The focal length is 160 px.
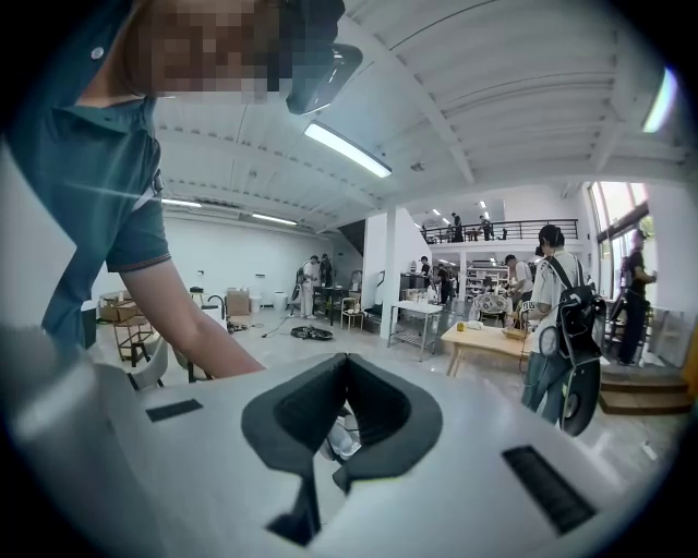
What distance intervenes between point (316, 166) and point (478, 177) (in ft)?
7.956

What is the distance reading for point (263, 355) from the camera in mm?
2099

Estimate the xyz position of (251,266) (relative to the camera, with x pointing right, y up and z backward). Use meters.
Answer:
(-2.799, 0.287, -4.342)

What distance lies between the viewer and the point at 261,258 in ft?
14.637

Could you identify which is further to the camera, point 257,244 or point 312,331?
point 257,244

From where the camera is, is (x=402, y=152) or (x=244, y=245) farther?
(x=244, y=245)

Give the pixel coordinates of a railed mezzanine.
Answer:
[513, 228]

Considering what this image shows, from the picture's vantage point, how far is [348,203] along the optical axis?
3.506 m

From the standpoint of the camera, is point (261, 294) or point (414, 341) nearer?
point (414, 341)

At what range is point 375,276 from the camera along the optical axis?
156.95 inches

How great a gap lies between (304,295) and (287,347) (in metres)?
1.660

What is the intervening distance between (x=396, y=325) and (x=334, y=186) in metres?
2.854

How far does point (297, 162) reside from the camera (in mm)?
2126

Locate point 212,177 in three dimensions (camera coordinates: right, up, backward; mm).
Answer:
(-2493, 1817, -2222)

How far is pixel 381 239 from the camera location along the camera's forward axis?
396.5cm

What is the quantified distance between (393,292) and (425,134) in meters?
2.493

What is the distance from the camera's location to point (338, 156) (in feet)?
6.590

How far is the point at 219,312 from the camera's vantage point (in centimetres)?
215.0
